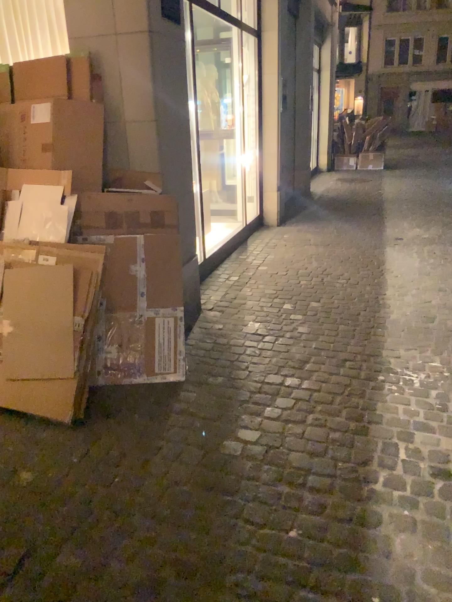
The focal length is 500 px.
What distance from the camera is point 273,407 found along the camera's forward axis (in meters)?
2.46

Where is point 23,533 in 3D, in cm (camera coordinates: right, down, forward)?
(-70, 83, 173)

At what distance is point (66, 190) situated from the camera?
2.63m

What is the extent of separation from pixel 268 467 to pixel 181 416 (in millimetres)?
546

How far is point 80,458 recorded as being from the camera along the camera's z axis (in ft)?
6.92

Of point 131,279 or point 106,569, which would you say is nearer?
point 106,569

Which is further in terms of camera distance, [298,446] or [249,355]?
[249,355]

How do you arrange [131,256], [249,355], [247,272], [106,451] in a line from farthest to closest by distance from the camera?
[247,272], [249,355], [131,256], [106,451]

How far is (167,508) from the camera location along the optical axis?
1844 millimetres

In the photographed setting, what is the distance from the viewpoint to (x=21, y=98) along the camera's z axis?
9.50ft

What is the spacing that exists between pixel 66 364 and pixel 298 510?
1.22m

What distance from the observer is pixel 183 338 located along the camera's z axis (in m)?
3.15

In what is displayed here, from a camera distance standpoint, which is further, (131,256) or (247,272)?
(247,272)

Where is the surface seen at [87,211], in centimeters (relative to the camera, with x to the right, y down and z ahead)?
(-76, -45, 273)

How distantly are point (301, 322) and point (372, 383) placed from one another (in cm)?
88

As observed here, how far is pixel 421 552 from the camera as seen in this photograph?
1634 mm

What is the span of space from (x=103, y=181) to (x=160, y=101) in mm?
553

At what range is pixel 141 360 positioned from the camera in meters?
2.70

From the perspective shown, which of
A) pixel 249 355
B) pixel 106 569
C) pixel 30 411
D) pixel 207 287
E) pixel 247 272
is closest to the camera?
pixel 106 569

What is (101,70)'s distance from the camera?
2764 mm

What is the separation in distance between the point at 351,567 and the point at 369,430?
30.2 inches

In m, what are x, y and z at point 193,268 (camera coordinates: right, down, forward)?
(-0.22, -0.18, 3.49)

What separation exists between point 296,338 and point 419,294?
4.39 feet
